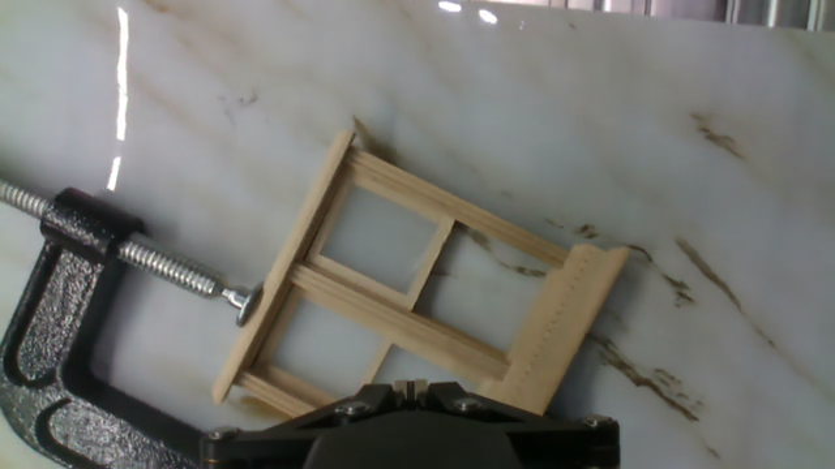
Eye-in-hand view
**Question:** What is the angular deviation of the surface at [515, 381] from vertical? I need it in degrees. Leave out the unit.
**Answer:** 51

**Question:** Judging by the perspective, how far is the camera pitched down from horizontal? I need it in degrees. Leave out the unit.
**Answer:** 85

